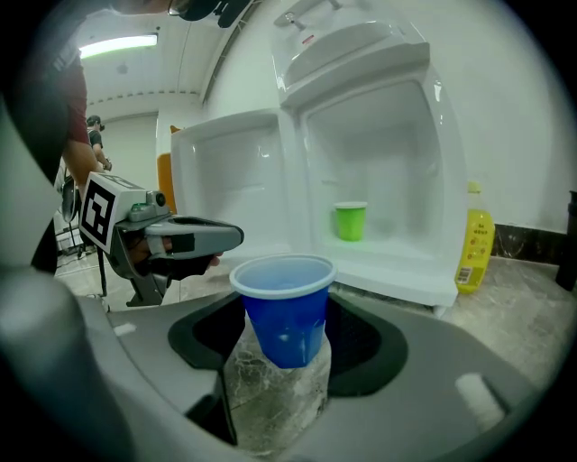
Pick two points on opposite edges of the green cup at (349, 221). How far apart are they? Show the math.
Real span: about 6.0 cm
Endpoints: (336, 221), (364, 221)
Span in pixels = 364 - 336 = 28 px
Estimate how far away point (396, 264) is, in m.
0.195
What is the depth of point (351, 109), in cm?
22.1
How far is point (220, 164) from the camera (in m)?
0.298
